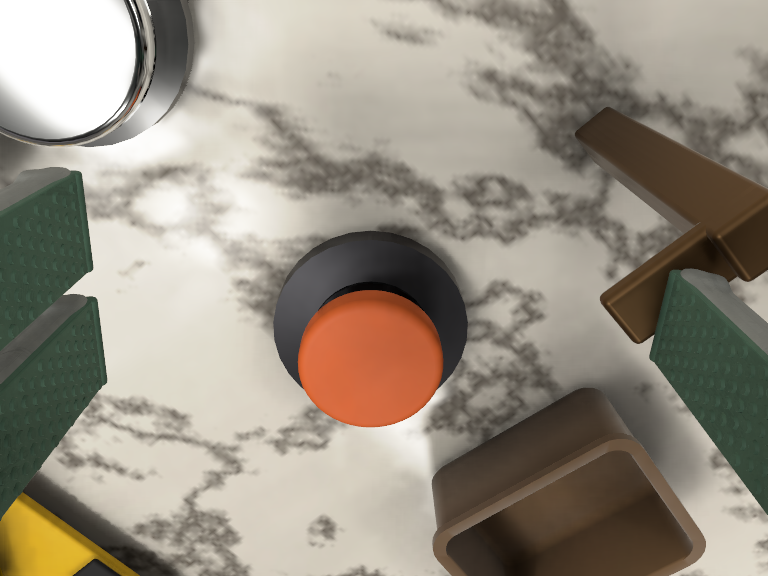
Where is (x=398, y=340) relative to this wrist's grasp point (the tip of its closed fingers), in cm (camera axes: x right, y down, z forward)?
(0.7, 1.6, 9.9)

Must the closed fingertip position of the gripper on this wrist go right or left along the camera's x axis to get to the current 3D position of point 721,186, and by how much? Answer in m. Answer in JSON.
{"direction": "right", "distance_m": 0.091}

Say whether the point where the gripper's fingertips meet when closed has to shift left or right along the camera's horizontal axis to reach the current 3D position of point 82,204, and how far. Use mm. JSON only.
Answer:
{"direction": "left", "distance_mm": 73}

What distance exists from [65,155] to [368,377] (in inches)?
6.20

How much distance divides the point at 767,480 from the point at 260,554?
0.305 metres

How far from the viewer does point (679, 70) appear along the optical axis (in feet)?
0.914

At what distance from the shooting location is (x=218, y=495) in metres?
0.362

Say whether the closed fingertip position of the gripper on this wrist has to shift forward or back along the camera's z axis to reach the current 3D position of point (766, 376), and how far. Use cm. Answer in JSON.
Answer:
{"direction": "back", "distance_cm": 4.2}

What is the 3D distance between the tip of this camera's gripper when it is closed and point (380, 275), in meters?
0.121

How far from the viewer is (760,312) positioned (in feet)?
1.062

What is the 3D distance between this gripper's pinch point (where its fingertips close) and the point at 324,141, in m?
0.132

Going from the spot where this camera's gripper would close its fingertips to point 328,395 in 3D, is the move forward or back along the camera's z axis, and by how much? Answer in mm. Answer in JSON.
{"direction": "forward", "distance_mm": 109}

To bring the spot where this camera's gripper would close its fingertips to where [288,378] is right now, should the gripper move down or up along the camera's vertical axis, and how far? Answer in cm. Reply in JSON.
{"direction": "down", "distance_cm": 3.9}

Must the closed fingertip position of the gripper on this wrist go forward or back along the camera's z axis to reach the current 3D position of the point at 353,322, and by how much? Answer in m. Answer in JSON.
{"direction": "forward", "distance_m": 0.095}

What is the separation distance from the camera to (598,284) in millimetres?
317

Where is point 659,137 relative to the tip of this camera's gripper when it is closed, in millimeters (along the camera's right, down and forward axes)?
(93, -55, 53)

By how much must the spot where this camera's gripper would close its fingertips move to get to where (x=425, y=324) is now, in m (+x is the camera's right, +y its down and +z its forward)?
(0.018, 0.009, 0.098)

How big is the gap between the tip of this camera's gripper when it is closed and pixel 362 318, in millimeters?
95

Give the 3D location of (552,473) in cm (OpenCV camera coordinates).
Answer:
(7.3, 8.0, 29.8)

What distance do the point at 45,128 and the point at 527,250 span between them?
20.0 cm
